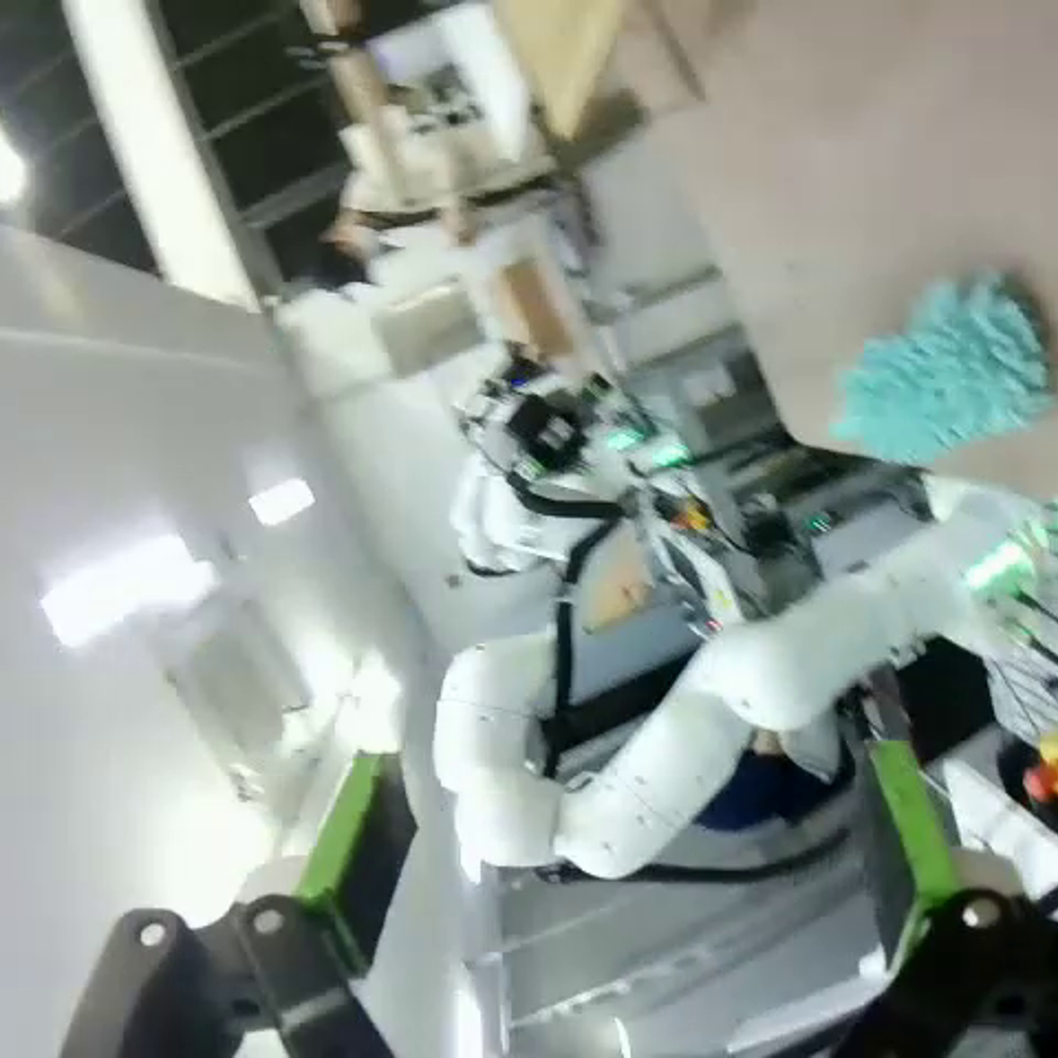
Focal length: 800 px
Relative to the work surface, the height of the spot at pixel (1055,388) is 0.0 centimetres.
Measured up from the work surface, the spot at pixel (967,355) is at 2.8 centimetres.
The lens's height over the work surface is 34.7 centimetres.
